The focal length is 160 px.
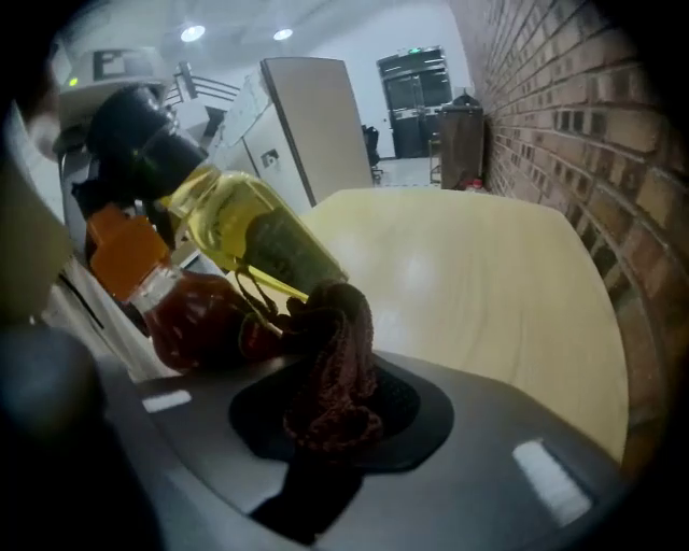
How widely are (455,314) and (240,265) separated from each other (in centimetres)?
18.3

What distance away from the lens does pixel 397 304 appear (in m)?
0.163

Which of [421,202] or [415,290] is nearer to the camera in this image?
[415,290]

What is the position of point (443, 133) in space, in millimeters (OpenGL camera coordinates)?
(890, 1231, -1088)

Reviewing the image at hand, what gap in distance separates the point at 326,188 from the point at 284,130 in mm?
671

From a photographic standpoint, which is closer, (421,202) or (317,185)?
(421,202)

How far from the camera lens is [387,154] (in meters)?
4.072

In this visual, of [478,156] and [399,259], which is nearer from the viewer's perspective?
[399,259]

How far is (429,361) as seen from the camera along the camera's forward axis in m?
0.115

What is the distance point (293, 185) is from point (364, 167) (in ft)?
2.947

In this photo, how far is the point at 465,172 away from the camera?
1204 mm

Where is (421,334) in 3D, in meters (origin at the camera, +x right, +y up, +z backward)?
(0.069, -0.059, -0.133)

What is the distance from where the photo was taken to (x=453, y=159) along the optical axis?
118.0 centimetres

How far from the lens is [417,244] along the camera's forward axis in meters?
0.222

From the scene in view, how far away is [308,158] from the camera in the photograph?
1293 mm

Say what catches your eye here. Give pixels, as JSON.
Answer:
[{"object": "dark red knitted cloth", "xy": [335, 350]}, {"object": "bottle", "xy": [257, 237]}]

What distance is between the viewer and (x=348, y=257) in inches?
9.45

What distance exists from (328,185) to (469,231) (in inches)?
63.17
